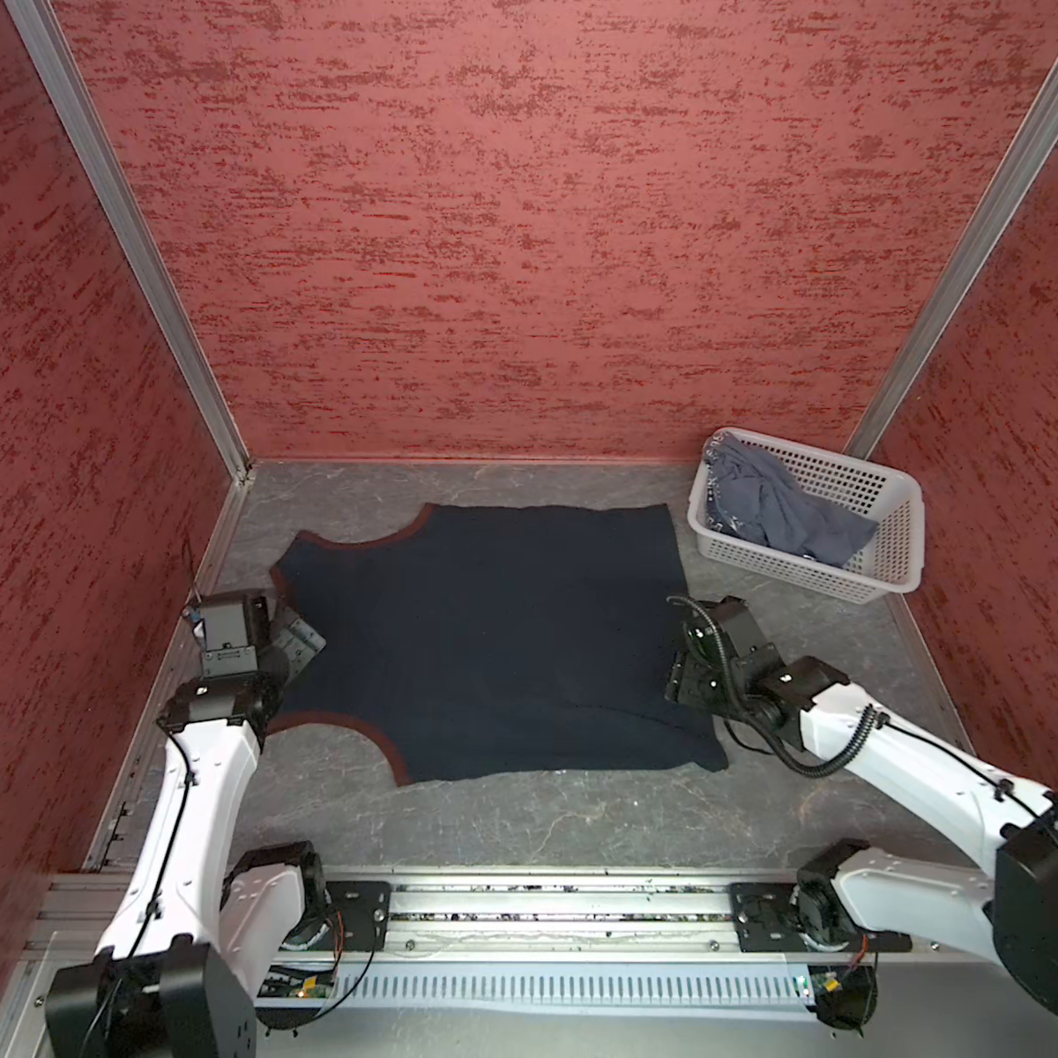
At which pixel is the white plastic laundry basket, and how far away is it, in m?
(809, 517), 1.093 m
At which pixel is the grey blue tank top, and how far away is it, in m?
(749, 494), 1.037 m
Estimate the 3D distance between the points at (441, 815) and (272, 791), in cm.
22.7
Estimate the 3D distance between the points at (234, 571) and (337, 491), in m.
0.232
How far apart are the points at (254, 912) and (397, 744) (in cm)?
33.4
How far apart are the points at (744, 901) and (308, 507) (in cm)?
90.9
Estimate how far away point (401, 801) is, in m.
0.843
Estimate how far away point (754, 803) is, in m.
0.845
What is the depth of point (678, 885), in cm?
78.9
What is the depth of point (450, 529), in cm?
112.4
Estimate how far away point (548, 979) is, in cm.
71.6
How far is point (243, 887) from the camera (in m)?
0.606
